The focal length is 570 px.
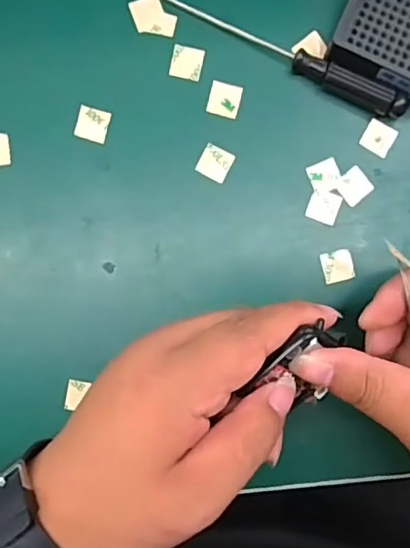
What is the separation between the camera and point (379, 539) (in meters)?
0.349

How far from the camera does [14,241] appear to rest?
299 millimetres

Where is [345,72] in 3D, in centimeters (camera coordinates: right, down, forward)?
(6.8, -9.7, 27.5)

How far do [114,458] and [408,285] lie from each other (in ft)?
0.446

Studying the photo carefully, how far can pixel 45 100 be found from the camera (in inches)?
11.71

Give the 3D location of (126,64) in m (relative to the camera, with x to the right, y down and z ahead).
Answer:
(-0.038, -0.104, 0.295)

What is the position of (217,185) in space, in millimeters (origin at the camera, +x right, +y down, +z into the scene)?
(7, -44, 292)

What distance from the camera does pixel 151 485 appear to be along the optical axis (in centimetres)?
21.3

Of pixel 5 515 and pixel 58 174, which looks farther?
pixel 58 174

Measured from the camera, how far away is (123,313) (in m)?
0.293

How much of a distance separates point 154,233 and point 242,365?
99mm

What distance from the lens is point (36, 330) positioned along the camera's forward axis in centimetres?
29.6

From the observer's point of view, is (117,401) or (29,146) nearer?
(117,401)

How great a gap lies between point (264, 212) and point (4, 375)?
154 mm

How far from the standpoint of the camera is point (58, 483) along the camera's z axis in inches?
9.13

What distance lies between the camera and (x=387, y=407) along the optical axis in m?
0.227

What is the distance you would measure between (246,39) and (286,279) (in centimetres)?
12.2

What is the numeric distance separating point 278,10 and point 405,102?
0.079m

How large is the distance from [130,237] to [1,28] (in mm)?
122

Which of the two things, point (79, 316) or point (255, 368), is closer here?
point (255, 368)

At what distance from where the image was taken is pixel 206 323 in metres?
0.240
